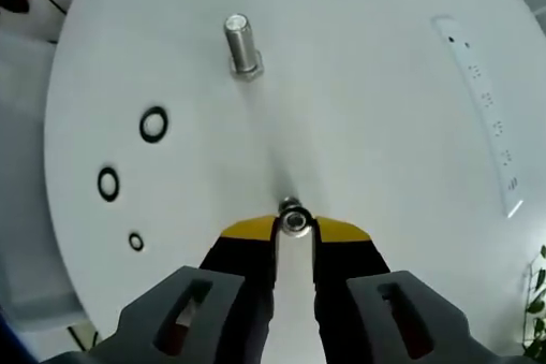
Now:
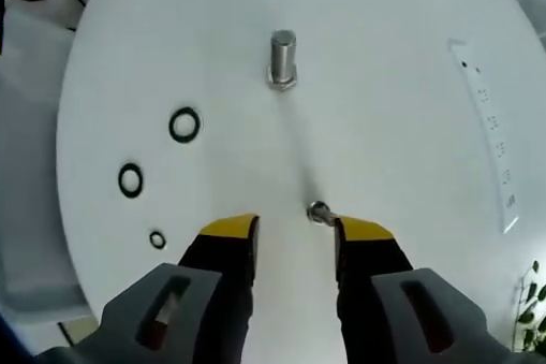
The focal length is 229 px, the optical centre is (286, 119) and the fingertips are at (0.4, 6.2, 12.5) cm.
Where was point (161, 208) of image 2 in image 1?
[137, 210]
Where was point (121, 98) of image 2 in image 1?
[98, 103]
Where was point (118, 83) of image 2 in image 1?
[95, 89]
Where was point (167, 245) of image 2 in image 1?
[144, 247]
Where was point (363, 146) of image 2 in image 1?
[340, 134]
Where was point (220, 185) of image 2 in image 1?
[190, 184]
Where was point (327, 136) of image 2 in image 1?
[299, 126]
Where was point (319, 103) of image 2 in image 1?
[289, 91]
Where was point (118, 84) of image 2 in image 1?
[95, 90]
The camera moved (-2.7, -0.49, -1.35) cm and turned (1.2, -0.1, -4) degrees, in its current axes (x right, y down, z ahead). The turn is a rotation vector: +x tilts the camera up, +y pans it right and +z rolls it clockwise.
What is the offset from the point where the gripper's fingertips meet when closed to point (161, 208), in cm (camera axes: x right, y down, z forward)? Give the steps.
Same point in image 1: (137, 210)
Lens distortion: too large to triangulate
Depth: about 17.7 cm
Right of the camera: about -11.6 cm
Down from the camera: about 8.2 cm
Offset = (right, down, depth) - fingertips = (-11.6, 8.2, 17.7) - (0.4, 6.2, 12.5) = (-12.0, 2.0, 5.2) cm
Between the fingers? no
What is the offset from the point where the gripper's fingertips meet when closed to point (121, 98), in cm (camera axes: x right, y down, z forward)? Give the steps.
Same point in image 1: (98, 103)
Lens distortion: too large to triangulate
Depth: about 20.5 cm
Right of the camera: about -18.4 cm
Down from the camera: about -2.4 cm
Offset = (right, down, depth) - fingertips = (-18.4, -2.4, 20.5) - (0.4, 6.2, 12.5) = (-18.8, -8.6, 8.0) cm
Between the fingers? no
